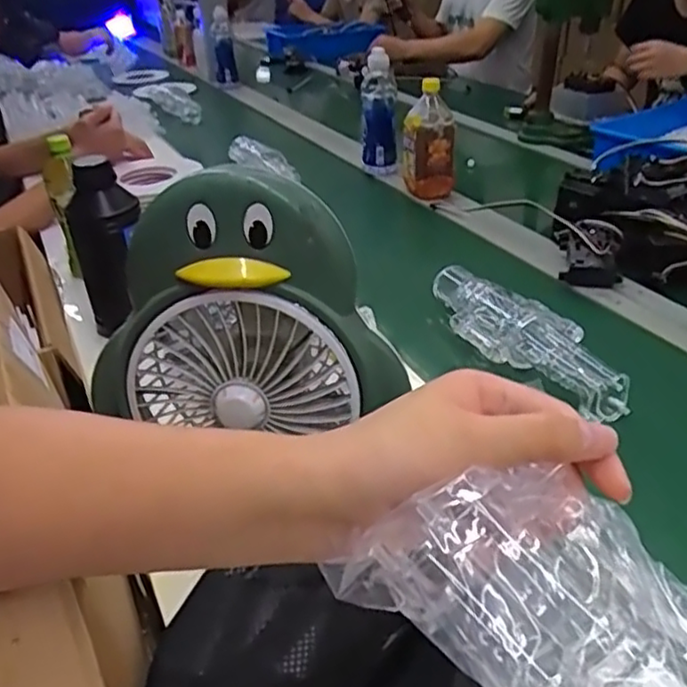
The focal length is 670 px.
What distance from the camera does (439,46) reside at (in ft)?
6.441

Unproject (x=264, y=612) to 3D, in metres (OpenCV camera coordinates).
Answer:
(-0.050, 0.172, 0.427)

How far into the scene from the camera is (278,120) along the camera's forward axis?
5.910ft

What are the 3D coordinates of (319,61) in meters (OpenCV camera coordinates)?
(-0.077, -0.920, 2.177)

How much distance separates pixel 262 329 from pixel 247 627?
20.8 centimetres

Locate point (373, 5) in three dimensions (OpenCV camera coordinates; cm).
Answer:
(10.7, -121.4, 239.7)

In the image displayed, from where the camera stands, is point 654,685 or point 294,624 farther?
point 294,624

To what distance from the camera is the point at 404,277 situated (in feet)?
3.449

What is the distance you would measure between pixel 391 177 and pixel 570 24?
0.445m

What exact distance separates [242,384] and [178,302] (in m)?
0.078

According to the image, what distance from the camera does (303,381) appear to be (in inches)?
20.04

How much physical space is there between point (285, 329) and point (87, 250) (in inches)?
19.33

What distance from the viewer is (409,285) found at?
1.048 meters

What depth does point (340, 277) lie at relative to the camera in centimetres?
49.6

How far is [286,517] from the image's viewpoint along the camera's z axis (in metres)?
0.257

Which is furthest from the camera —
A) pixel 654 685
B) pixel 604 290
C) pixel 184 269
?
pixel 604 290

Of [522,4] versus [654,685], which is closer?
[654,685]

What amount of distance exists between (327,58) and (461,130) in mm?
1096

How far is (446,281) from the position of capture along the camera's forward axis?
2.849 ft

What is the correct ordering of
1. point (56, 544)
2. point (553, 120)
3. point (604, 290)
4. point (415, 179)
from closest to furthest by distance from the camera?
point (56, 544), point (604, 290), point (415, 179), point (553, 120)

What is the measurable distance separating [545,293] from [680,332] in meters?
0.175

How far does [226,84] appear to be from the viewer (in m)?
1.892

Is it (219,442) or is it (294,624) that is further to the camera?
(294,624)
